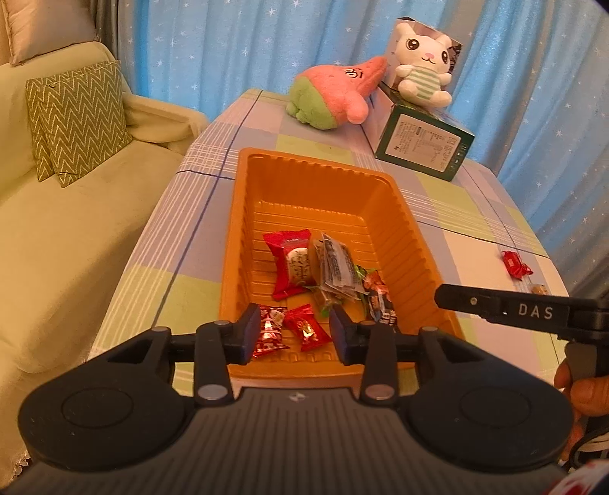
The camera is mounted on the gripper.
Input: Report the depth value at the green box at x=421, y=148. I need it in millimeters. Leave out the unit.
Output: 529
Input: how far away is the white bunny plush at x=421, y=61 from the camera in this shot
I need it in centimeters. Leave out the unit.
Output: 43.7
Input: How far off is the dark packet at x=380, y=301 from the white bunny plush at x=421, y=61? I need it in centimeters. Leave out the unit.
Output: 47.0
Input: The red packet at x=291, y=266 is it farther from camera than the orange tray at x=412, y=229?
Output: nope
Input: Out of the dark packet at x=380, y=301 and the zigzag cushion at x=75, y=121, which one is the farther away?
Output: zigzag cushion
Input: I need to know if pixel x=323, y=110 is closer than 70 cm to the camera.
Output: yep
